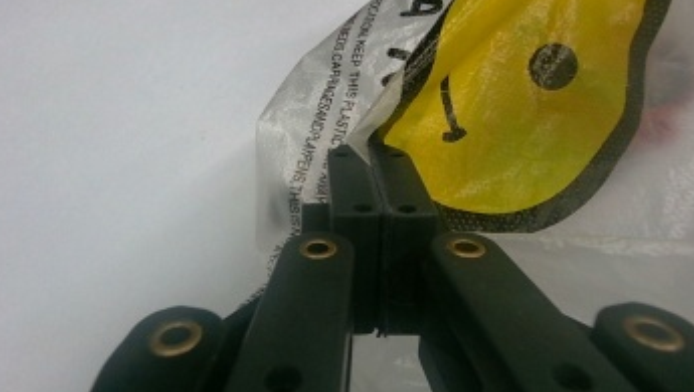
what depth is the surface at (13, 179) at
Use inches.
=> 6.9 inches
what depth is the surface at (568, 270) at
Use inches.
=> 6.3 inches
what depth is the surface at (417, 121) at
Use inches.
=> 5.0 inches
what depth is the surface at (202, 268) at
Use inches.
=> 6.4 inches
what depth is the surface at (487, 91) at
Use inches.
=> 4.8 inches
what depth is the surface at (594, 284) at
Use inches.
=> 6.3 inches
